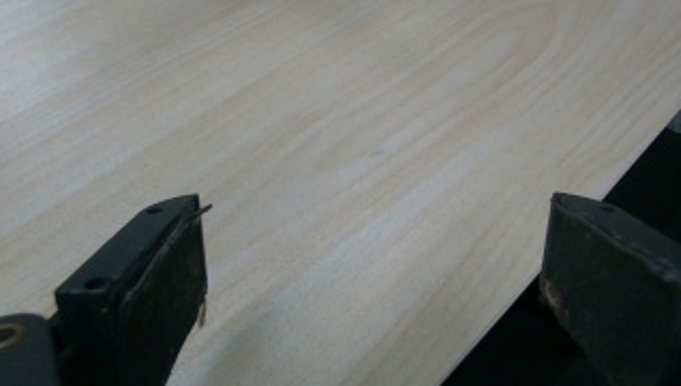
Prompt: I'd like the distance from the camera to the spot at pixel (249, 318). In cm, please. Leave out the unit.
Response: 11.8

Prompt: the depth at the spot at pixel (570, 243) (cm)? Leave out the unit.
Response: 8.5

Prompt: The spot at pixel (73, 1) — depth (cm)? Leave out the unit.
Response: 18.5

